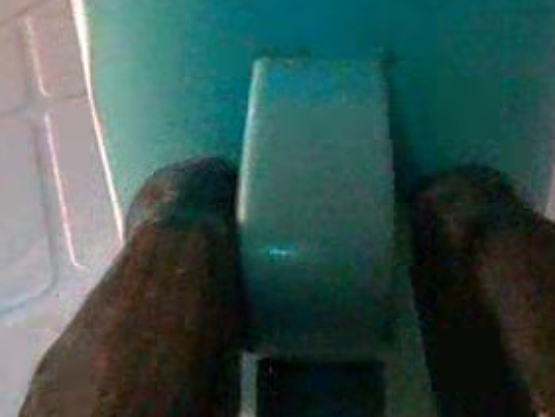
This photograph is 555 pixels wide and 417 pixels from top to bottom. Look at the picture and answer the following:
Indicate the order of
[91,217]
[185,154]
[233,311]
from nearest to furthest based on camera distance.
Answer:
[233,311] < [185,154] < [91,217]

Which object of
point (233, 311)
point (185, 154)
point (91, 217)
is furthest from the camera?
point (91, 217)

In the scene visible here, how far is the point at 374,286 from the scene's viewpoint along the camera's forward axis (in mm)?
78

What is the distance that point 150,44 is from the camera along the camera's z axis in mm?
101

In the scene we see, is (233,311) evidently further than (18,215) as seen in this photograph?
No

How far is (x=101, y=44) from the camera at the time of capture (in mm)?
110

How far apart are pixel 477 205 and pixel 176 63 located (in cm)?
4.1

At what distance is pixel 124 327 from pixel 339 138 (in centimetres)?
3.1

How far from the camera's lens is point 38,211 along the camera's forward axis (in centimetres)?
21.1

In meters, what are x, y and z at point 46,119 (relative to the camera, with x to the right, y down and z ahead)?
(-0.076, -0.030, 0.257)

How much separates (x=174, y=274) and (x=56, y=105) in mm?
206

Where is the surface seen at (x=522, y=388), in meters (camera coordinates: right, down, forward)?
(0.019, 0.014, 0.065)

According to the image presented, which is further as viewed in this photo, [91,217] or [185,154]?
[91,217]

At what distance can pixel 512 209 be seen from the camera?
0.273 feet

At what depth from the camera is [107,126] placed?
121mm

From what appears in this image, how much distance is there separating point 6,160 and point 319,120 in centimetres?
17.2

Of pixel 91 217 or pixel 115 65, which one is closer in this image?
pixel 115 65

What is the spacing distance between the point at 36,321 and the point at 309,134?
110 millimetres

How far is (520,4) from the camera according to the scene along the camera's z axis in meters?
0.10

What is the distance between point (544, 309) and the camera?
0.07 metres

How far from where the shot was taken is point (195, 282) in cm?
7.3

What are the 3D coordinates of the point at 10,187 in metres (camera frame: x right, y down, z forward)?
(-0.075, -0.006, 0.222)
